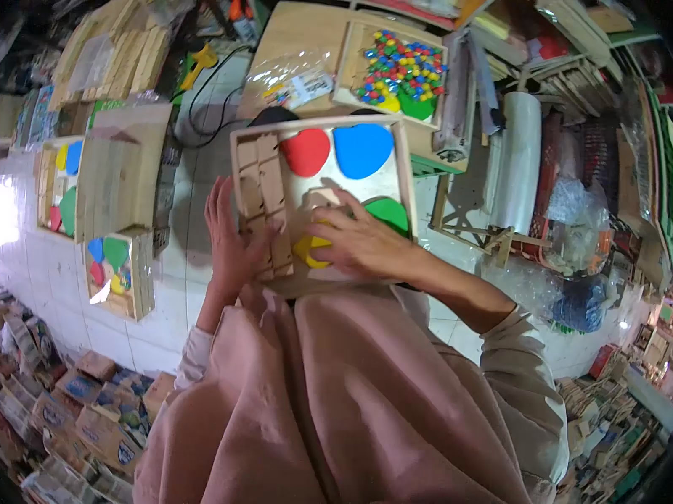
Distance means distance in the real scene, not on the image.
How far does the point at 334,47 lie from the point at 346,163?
1.353 ft

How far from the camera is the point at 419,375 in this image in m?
0.17

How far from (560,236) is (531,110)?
0.45 m

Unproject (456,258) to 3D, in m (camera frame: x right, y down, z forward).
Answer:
(0.510, 0.025, 1.016)

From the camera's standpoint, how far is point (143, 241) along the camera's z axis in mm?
607

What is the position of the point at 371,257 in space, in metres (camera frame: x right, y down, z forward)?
(0.044, 0.006, 0.324)

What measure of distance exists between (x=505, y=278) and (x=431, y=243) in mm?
363

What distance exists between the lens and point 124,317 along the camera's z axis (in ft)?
1.95

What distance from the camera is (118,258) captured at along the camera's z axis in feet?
1.86

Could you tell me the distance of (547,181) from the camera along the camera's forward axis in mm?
677

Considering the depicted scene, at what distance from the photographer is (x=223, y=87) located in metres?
0.77

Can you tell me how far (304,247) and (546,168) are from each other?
93.3cm

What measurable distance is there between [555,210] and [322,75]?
824 mm

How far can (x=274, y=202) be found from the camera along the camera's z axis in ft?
1.18

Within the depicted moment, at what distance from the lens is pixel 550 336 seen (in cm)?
118.2

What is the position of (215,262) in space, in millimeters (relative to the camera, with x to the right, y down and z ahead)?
(-165, 14, 325)

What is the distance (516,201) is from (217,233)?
788 mm

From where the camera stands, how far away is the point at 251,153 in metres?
0.34
